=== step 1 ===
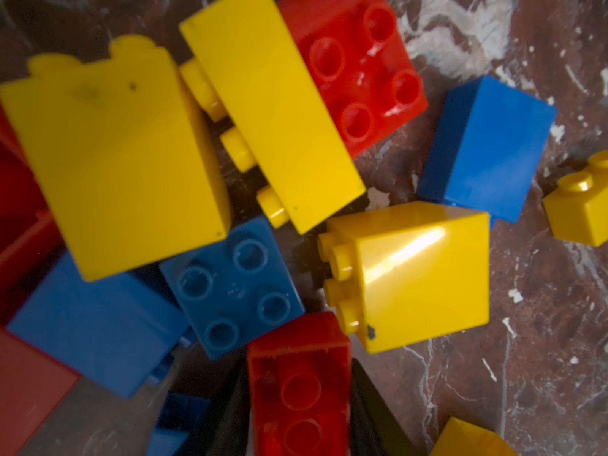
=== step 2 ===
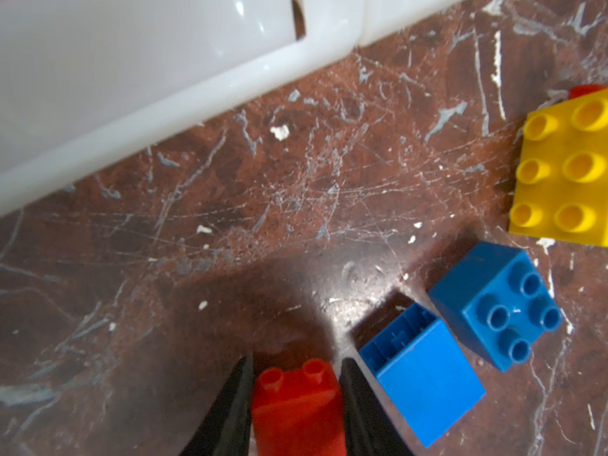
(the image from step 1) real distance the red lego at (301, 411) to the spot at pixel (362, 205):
7.0 centimetres
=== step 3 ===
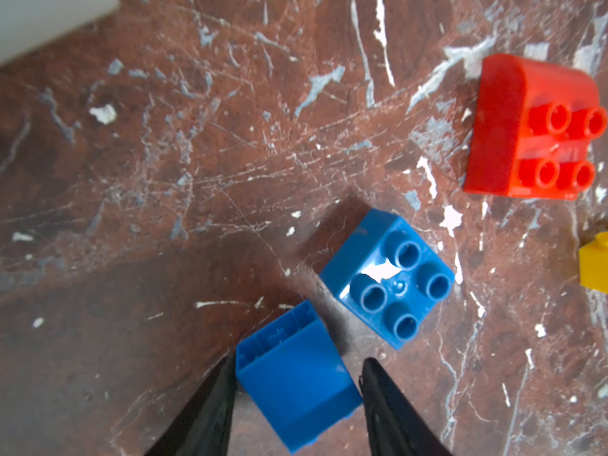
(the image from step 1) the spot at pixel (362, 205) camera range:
9.8 centimetres
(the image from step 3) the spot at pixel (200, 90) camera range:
7.8 centimetres
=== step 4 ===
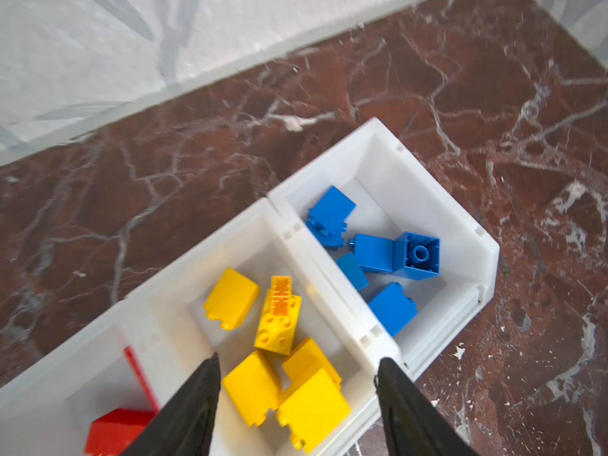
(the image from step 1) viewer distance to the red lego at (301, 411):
8.5 centimetres
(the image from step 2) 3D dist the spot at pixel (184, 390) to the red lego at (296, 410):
4.4 centimetres
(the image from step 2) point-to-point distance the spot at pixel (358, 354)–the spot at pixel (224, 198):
8.0 centimetres
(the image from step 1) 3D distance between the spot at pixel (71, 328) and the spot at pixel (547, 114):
16.1 centimetres
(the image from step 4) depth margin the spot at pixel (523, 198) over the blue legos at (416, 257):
7.2 centimetres
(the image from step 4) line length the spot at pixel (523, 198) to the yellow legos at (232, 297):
34.0 centimetres
